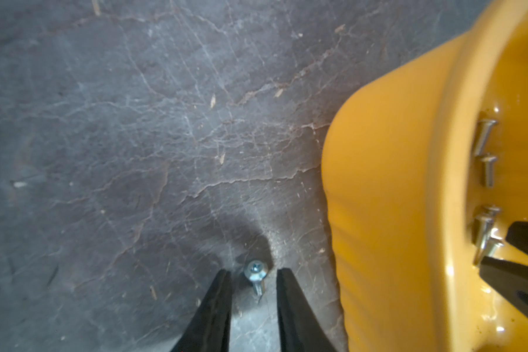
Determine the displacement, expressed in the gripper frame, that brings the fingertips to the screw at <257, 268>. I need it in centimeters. 0.4cm right / 0.3cm up / 0.5cm forward.
